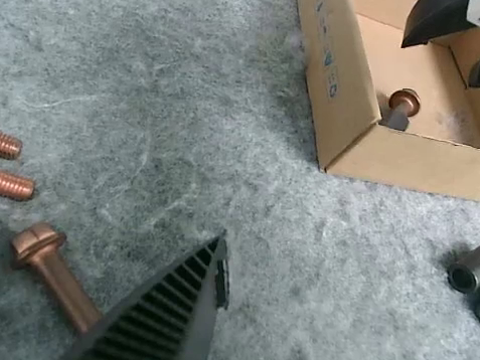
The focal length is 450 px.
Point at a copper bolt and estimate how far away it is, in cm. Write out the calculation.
Pixel: (37, 244)
Endpoints: (21, 233), (95, 305)
Apparent span = sqrt((95 - 21)^2 + (305 - 233)^2) = 103 px
Physical span ≈ 3.7 cm
Depth = focal length * physical span / apparent span = 450 * 3.7 / 103 = 16.2 cm
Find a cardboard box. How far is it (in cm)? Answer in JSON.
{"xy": [356, 40], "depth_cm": 24.3}
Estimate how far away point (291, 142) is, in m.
0.257
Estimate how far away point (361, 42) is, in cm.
24.2
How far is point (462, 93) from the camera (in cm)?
35.8
